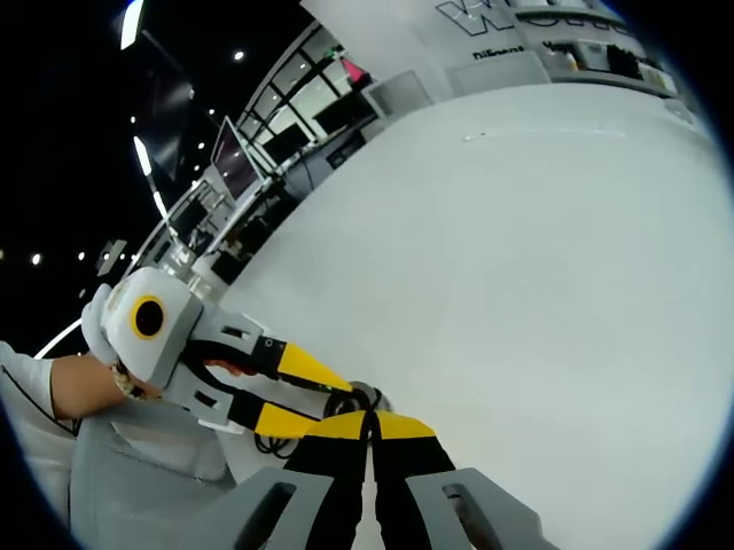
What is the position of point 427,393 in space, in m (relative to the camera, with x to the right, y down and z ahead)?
(0.035, 0.061, 0.134)

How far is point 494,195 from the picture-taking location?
8.40 inches

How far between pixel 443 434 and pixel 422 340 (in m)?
0.066

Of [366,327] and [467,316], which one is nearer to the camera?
[467,316]

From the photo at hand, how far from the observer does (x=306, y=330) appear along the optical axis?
0.241m

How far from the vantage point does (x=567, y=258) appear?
0.129 metres

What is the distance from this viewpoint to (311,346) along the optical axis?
220 millimetres

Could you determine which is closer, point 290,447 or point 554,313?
point 554,313

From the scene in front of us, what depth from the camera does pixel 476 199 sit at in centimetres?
22.5

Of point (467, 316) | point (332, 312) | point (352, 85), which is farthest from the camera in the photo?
point (352, 85)

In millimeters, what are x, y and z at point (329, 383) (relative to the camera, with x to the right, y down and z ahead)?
(-24, 54, 136)

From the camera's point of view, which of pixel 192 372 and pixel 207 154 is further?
pixel 207 154

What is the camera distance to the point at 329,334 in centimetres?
21.8

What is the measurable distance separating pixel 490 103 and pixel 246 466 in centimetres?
86.9

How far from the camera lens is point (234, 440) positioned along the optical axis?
0.191 m

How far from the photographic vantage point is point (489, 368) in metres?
0.123

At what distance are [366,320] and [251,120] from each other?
16.425ft

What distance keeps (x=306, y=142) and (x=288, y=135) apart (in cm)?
24.5

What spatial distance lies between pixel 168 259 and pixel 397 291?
5.498m

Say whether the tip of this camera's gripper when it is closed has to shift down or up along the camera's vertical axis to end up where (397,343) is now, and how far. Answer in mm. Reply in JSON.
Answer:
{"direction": "up", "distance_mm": 25}

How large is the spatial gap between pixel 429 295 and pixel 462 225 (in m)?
0.084

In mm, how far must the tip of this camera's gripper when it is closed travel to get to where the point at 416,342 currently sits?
54

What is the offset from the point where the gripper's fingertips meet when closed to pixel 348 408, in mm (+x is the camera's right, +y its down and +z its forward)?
(-17, 8, 7)

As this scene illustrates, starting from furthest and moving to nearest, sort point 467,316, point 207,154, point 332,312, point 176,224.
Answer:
point 207,154 > point 176,224 > point 332,312 > point 467,316

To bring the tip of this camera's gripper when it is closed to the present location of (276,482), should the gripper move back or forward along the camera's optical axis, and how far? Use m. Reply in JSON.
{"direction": "back", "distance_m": 0.080}

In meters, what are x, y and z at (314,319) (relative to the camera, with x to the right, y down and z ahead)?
(-0.057, 0.028, 0.245)

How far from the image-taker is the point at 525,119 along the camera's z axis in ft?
0.966
